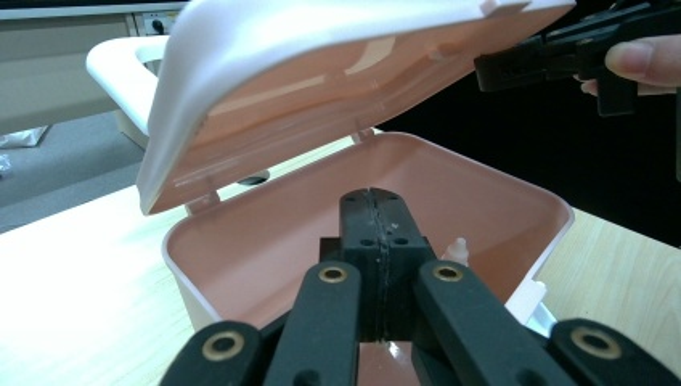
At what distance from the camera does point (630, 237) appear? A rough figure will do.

0.41 m or so.

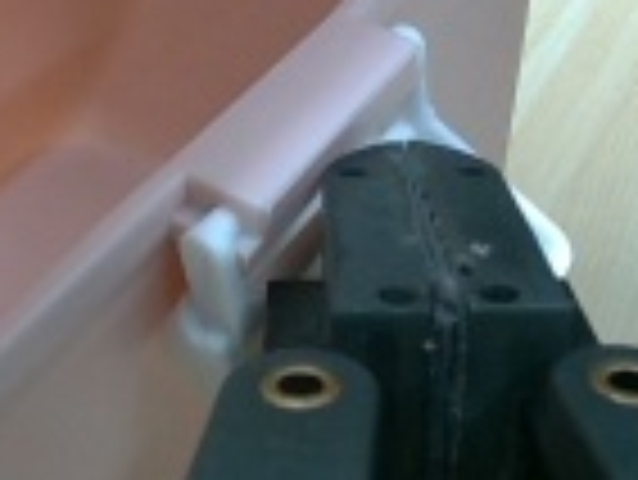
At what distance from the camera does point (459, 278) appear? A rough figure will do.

0.08 m or so.

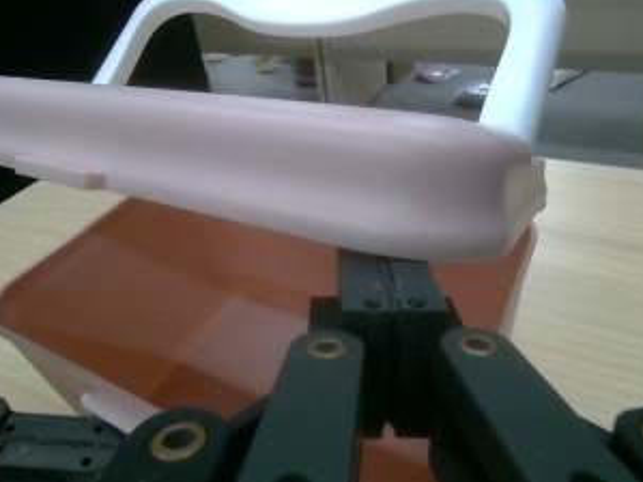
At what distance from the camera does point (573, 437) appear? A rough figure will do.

0.05 m or so.

